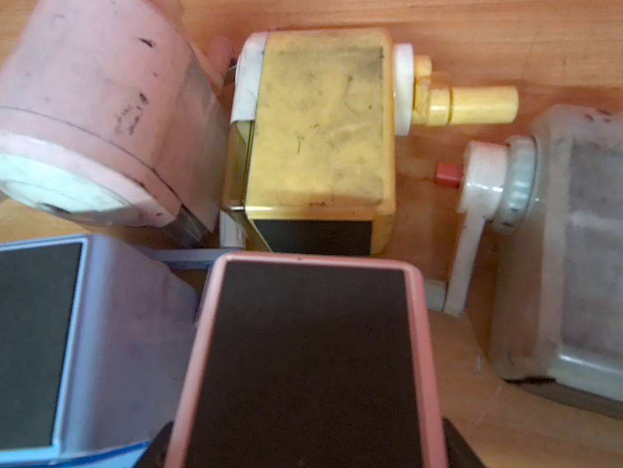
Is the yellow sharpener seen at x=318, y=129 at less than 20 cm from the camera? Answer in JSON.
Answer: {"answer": true}
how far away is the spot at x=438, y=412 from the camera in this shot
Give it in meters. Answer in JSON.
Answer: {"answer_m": 0.077}
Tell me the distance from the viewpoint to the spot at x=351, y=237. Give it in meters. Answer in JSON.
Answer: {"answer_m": 0.145}
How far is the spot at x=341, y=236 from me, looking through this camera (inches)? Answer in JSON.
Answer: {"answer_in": 5.7}
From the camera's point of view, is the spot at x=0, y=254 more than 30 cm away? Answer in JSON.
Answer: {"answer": false}
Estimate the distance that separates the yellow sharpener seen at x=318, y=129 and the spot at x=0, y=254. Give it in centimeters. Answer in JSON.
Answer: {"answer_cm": 10.3}
